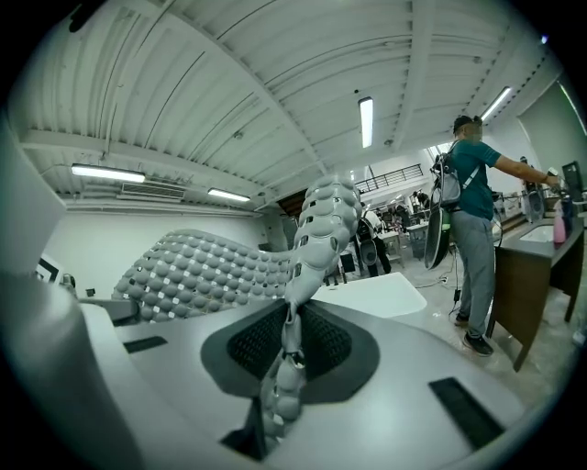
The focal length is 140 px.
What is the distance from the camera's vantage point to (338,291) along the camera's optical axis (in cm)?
130.5

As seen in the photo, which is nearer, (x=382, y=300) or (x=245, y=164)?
(x=382, y=300)

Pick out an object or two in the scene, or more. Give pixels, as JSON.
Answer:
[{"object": "person", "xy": [472, 220]}]

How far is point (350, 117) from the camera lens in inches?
71.12

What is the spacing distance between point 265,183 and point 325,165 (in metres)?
1.64

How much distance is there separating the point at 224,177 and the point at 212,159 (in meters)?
0.50

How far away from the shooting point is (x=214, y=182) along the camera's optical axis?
2709mm

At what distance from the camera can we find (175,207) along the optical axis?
2.40 metres

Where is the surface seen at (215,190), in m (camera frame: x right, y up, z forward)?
(-1.537, 0.807, 2.459)

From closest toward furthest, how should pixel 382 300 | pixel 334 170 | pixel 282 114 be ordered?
pixel 382 300, pixel 282 114, pixel 334 170

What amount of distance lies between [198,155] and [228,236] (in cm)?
277.0

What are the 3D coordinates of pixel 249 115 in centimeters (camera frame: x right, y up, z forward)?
(-59.0, 153.1, 145.5)

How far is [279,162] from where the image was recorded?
2.79m

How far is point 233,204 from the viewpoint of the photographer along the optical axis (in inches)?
166.07

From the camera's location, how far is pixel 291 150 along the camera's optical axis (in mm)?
2464

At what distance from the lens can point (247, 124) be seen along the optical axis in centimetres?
160.0

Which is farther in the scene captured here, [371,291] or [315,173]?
[315,173]

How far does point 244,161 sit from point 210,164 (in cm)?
64.0
